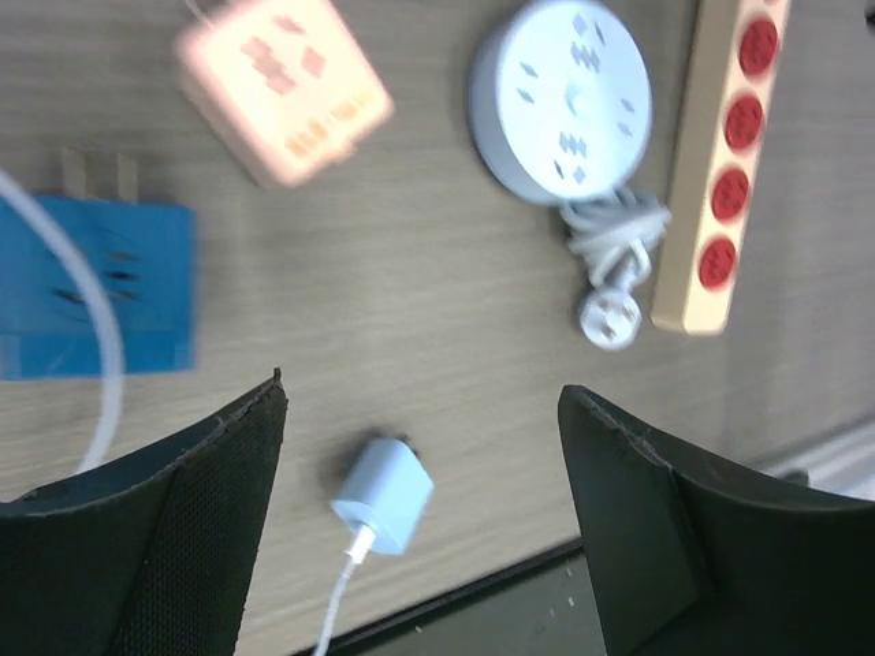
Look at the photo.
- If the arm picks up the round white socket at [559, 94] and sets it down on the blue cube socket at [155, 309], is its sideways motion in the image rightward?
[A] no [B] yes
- A
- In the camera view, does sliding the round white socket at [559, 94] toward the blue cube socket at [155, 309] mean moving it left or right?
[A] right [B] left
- B
